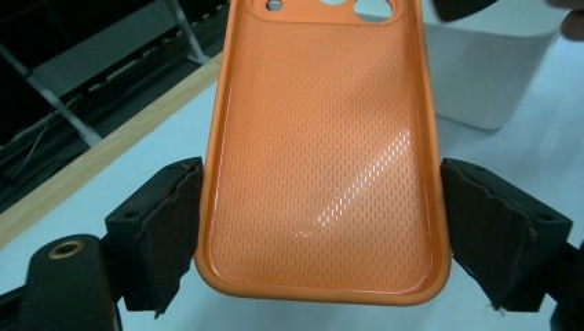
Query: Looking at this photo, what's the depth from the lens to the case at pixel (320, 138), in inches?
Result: Around 4.0 inches.
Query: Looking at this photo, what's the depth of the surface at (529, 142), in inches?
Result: Around 10.0 inches.
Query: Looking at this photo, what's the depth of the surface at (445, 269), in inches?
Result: Around 3.2 inches.
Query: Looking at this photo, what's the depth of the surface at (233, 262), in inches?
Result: Around 3.5 inches.
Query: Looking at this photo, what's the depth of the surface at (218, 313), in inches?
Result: Around 8.6 inches.
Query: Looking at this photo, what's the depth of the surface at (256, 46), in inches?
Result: Around 4.4 inches.
